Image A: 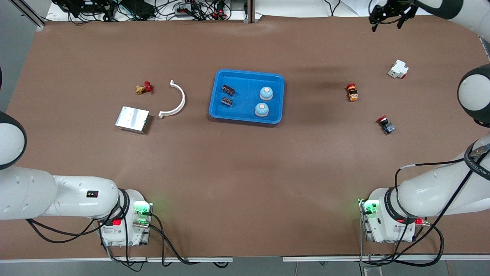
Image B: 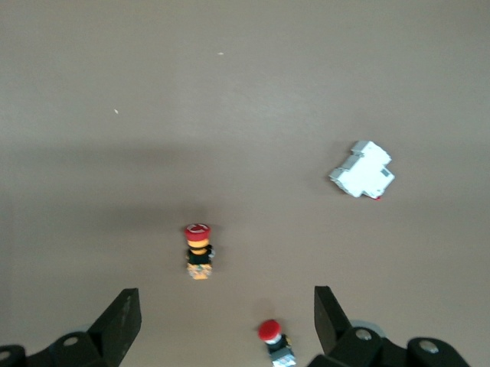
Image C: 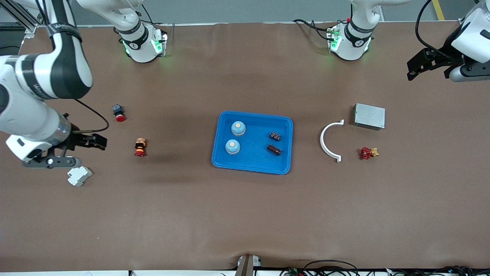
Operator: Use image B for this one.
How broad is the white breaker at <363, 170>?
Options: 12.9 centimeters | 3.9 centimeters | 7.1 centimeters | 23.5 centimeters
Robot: 7.1 centimeters
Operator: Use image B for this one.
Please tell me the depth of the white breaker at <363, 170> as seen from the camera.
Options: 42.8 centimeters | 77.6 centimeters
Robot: 42.8 centimeters
